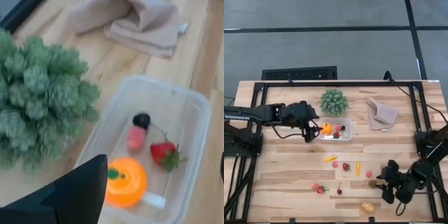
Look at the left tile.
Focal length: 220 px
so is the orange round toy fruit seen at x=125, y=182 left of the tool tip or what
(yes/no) Yes.
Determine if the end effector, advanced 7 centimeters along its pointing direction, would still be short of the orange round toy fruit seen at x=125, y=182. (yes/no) Yes.
